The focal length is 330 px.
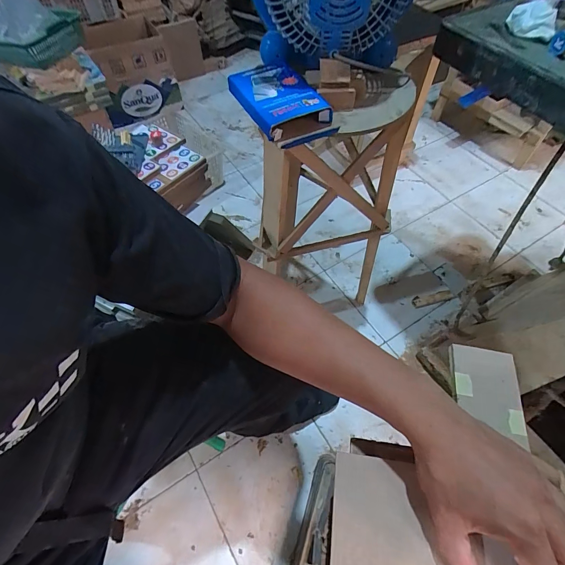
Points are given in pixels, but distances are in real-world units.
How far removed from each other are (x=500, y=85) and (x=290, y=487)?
884mm

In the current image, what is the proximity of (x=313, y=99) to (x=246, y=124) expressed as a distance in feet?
4.164

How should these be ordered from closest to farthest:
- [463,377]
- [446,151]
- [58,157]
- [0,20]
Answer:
[58,157], [463,377], [0,20], [446,151]

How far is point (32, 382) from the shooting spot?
23.4 cm

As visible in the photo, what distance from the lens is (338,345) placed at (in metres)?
0.325

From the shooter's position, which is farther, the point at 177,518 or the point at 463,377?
the point at 177,518

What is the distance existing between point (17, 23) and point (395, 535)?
5.163 feet

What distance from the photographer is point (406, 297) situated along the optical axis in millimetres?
1038

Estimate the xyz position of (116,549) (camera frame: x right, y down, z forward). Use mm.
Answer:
(-357, 575, 711)

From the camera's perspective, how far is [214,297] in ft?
1.095

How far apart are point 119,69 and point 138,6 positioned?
2.035 ft

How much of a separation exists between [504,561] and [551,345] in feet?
1.477

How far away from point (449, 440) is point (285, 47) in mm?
572

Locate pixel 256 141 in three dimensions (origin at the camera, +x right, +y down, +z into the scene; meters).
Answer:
(-0.119, -0.654, 1.530)

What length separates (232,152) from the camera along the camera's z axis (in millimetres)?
1443

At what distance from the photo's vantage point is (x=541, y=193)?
4.007 feet

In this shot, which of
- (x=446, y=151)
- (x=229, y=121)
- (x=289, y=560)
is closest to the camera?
(x=289, y=560)

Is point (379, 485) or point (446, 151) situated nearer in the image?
point (379, 485)

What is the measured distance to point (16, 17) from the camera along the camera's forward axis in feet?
3.298

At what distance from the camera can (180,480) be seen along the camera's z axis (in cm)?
77.6

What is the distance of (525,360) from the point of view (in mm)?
646

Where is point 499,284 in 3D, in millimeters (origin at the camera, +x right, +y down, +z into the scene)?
(673, 7, 1022)

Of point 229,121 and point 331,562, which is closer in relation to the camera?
point 331,562
